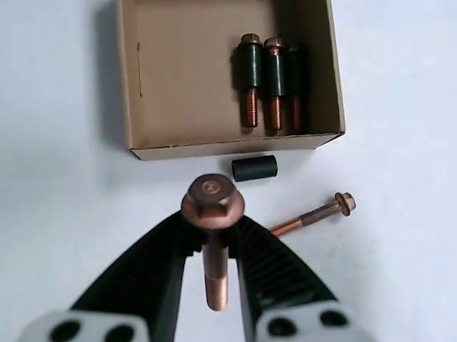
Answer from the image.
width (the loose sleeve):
1.8 cm
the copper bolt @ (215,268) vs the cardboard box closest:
The copper bolt
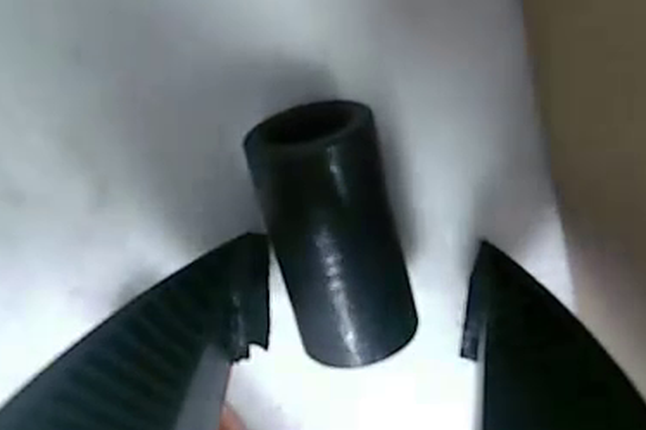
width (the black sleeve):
1.9 cm
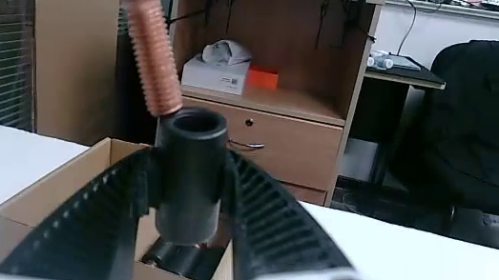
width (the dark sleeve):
1.8 cm
